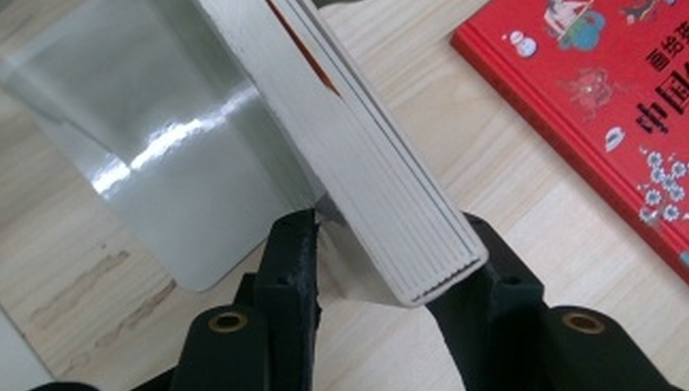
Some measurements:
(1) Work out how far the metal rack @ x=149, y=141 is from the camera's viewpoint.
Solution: Approximately 20.1 centimetres.
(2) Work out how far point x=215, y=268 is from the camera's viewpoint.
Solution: Approximately 19.1 centimetres.
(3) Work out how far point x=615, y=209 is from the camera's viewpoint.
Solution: Approximately 21.3 centimetres.
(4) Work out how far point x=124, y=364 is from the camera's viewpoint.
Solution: Approximately 18.0 centimetres.
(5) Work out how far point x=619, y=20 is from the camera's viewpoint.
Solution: Approximately 22.4 centimetres.
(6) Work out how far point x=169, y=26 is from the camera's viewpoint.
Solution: Approximately 21.3 centimetres.
